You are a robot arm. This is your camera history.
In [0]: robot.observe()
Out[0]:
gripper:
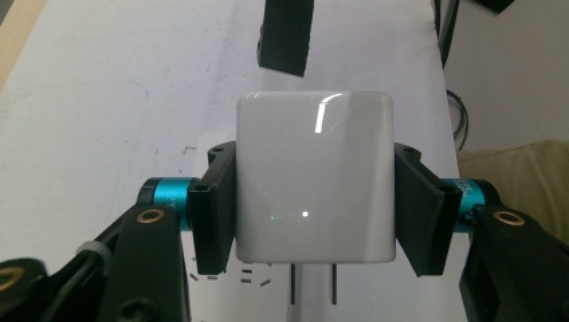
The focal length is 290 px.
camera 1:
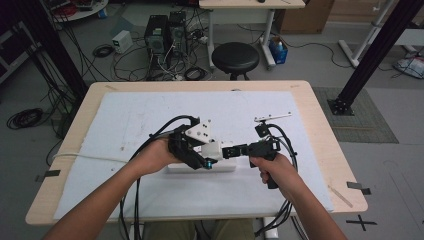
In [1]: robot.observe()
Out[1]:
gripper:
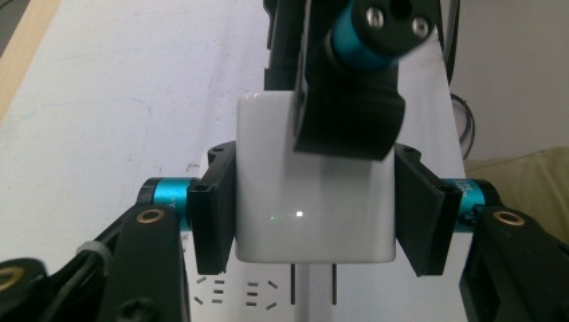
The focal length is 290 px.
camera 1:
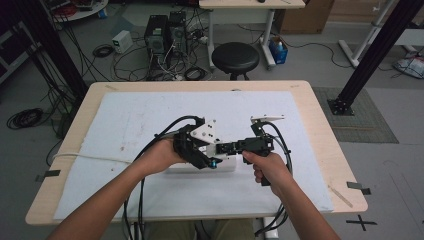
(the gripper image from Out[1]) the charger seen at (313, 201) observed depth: 3.1 in
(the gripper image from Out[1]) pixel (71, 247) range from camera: 10.8 in
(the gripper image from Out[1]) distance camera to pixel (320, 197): 3.1 in
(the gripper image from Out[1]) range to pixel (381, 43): 2.5 in
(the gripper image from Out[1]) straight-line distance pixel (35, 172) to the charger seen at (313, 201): 14.4 in
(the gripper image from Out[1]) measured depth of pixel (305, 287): 8.8 in
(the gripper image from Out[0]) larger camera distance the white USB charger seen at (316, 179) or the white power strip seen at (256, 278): the white power strip
